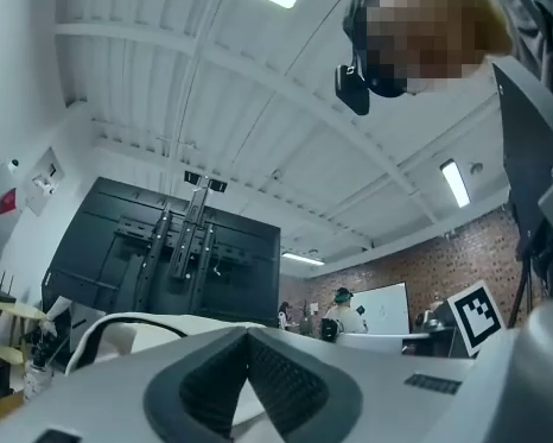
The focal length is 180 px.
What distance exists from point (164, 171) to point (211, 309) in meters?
2.236

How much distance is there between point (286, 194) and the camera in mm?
2971

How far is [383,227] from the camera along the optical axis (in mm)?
3759

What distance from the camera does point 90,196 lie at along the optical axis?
0.677m

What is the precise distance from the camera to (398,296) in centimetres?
285.7

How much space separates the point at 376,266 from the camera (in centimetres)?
388.5

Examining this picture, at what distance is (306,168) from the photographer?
2486 mm

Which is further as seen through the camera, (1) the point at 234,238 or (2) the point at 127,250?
(1) the point at 234,238

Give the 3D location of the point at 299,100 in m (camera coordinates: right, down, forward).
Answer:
(0.238, -1.101, 1.495)

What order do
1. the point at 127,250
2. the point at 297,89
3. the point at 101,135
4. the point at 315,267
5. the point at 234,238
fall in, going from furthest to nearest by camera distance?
the point at 315,267, the point at 101,135, the point at 297,89, the point at 234,238, the point at 127,250

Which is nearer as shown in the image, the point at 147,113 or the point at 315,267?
the point at 147,113

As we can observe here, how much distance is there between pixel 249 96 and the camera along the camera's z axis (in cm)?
163.1

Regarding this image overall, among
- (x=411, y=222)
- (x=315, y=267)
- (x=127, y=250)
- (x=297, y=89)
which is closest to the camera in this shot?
(x=127, y=250)

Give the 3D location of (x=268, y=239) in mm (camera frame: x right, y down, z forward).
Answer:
(-47, 112, 1121)

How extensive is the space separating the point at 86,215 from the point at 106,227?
0.511 ft

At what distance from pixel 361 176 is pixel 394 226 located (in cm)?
190.9

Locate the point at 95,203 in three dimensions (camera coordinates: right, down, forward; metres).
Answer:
(-0.964, -0.119, 0.674)

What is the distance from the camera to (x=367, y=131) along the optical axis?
6.368 ft

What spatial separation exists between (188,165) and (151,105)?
96.6cm

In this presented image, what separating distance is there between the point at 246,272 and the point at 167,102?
200.3 cm

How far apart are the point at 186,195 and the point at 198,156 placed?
0.919 metres

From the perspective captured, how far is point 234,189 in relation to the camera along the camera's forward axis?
2.656m
